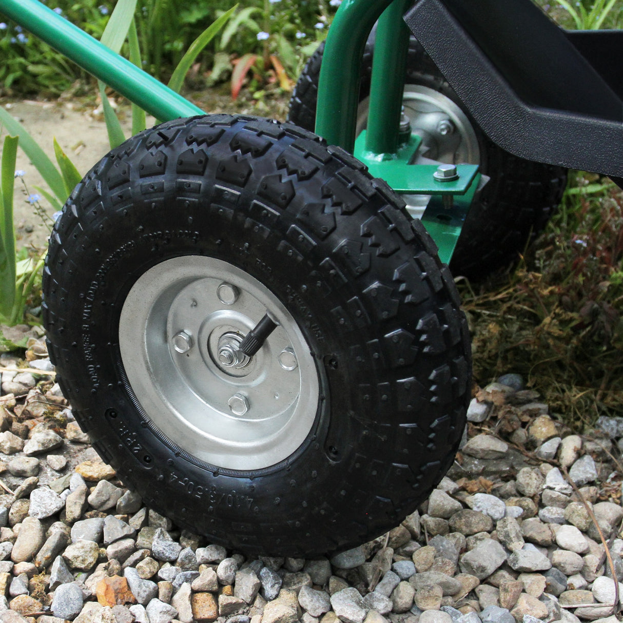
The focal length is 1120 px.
line length the pneumatic tire located at (305, 379) to the orange-brown stone located at (114, 591): 17.3 cm
closest to lens, the gray pebble located at (42, 443) or the point at (286, 520): The point at (286, 520)
depth to the pneumatic tire located at (305, 379): 59.8 cm
estimated depth of the green mounting bracket located at (426, 183): 65.6 cm
the silver steel wheel rim located at (197, 373) depth from viewpoint: 66.6 cm
camera range to the orange-brown stone located at (114, 591): 64.3 cm
depth to the point at (276, 333): 62.1 cm
measured depth of the point at (376, 196): 56.5 cm
